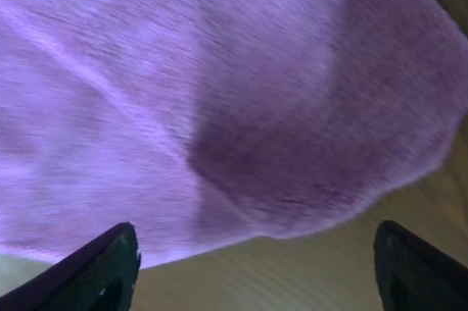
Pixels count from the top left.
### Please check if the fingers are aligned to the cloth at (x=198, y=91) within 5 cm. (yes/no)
yes

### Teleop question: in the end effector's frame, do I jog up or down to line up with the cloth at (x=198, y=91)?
up

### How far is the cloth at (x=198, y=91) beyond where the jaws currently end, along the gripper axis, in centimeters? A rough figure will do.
roughly 6 cm

